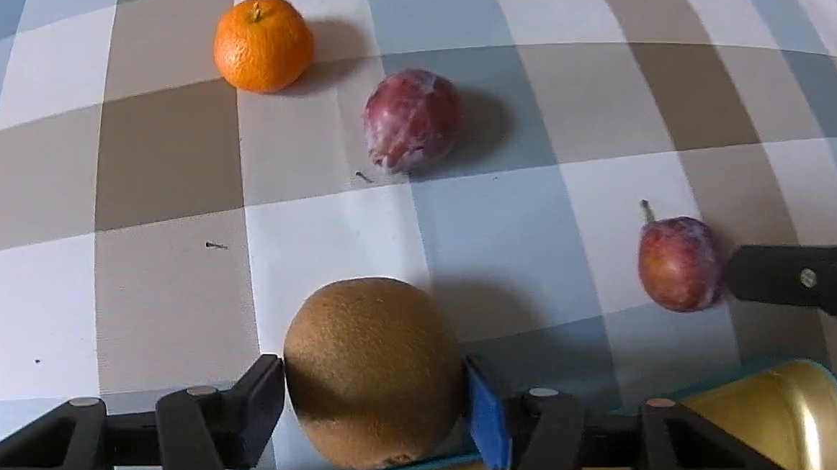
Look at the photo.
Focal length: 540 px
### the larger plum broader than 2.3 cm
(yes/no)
Yes

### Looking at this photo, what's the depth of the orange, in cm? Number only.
19.3

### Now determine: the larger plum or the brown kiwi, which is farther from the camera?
larger plum

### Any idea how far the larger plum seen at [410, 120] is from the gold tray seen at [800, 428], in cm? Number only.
21.6

